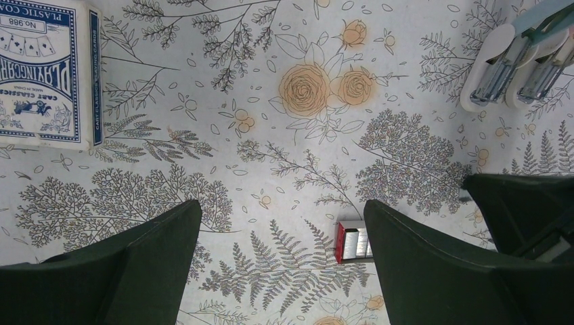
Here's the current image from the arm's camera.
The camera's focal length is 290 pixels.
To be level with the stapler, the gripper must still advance 0.127 metres.
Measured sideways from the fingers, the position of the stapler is 0.185 metres right.
